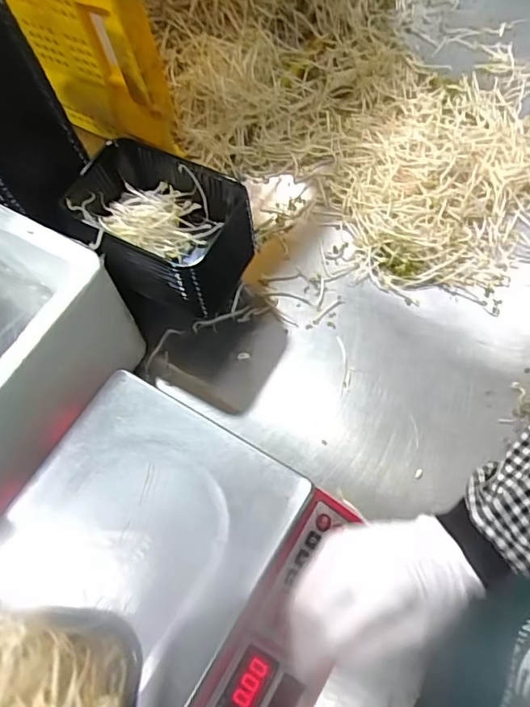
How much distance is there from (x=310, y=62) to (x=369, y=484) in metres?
0.68

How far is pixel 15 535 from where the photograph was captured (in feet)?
1.49

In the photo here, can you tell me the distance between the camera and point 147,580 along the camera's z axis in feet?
1.41

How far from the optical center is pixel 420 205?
27.60 inches

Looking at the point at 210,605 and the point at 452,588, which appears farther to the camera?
the point at 210,605

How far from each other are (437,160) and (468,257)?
15.2 cm

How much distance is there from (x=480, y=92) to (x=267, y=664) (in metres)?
0.82

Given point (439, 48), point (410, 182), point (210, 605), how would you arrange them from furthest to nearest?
point (439, 48) > point (410, 182) > point (210, 605)

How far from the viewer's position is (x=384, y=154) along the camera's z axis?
0.74 metres

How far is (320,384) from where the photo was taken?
620 mm

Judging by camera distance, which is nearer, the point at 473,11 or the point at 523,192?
the point at 523,192

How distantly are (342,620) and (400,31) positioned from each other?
935 millimetres

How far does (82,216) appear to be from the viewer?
580 mm

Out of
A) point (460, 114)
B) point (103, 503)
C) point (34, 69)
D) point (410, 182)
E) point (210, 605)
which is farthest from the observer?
point (460, 114)

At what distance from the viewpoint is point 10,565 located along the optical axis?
44.2 cm

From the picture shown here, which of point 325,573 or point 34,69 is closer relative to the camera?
point 325,573

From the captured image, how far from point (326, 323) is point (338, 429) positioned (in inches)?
5.35

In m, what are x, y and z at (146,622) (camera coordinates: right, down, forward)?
(-0.092, 0.209, 0.416)

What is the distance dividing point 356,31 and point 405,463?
73.5 cm

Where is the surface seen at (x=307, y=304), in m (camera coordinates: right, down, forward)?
(0.053, -0.061, 0.667)

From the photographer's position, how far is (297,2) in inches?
33.28

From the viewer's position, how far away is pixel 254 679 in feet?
1.43

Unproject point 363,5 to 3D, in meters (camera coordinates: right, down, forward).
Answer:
(0.170, -0.603, 0.925)
